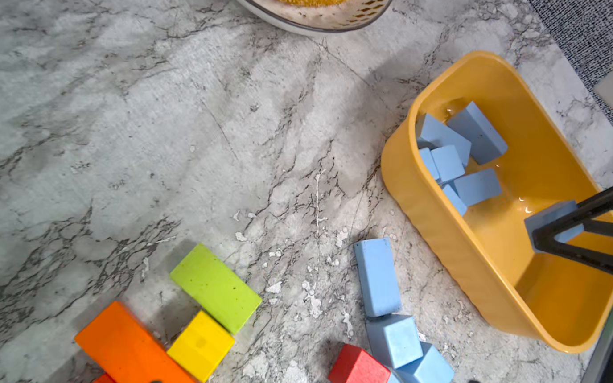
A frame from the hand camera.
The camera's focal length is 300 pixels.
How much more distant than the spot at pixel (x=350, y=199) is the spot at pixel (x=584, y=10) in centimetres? 20.2 cm
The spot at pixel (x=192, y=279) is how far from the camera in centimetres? 19.4 cm
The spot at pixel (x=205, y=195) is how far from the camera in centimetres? 22.7 cm
